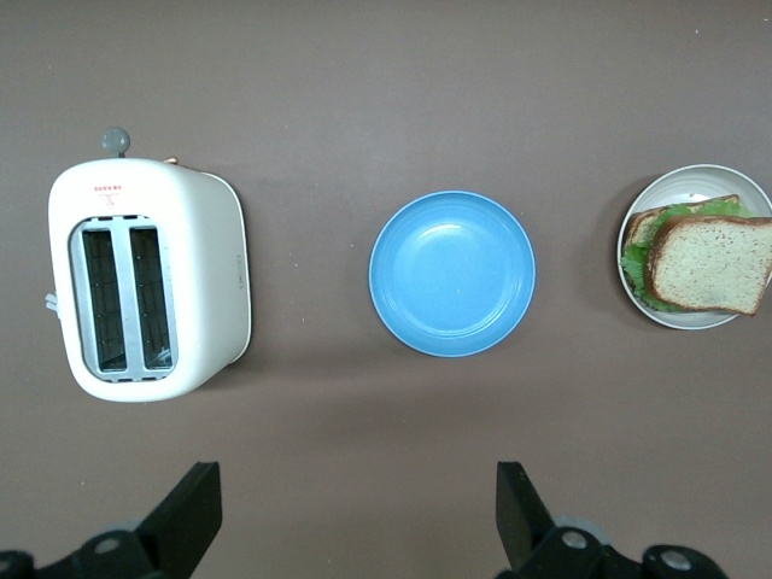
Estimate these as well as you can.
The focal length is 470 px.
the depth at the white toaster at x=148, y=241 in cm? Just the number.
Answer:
43.1
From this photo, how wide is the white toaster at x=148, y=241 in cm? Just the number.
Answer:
18.7
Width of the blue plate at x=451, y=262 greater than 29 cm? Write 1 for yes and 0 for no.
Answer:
0
